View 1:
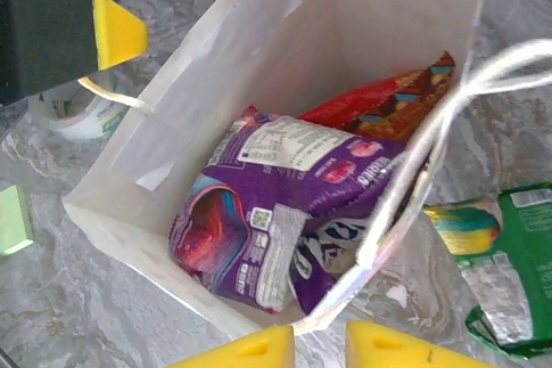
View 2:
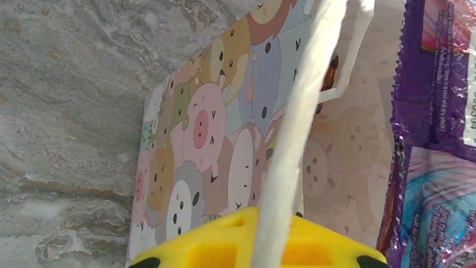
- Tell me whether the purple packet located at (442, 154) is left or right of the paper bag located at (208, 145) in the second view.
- Right
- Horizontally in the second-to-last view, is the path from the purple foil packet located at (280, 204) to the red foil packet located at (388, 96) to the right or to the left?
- Right
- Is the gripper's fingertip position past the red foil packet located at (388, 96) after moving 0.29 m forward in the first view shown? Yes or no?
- Yes
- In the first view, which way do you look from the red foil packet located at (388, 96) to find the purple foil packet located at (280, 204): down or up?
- Down
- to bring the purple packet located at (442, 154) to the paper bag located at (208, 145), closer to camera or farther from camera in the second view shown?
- Farther
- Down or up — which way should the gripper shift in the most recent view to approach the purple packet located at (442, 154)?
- Up
